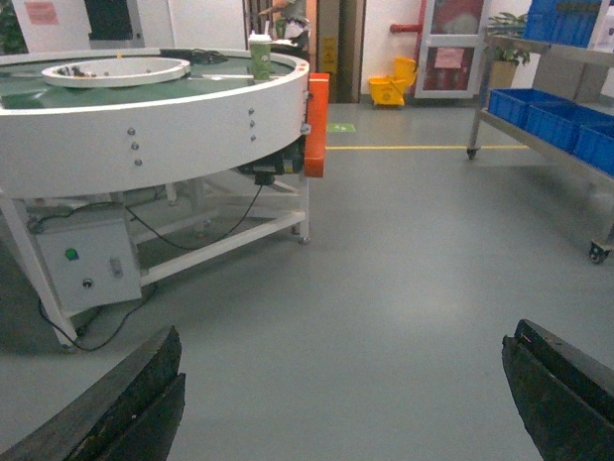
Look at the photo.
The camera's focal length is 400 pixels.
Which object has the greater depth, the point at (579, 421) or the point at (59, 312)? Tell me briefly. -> The point at (59, 312) is farther.
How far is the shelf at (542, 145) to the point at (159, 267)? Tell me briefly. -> 2.15 m
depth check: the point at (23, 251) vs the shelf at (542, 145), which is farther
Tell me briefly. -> The shelf at (542, 145), by depth.
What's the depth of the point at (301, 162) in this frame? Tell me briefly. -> Depth: 1.72 m.
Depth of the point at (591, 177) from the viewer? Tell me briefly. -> It's 1.92 m away.
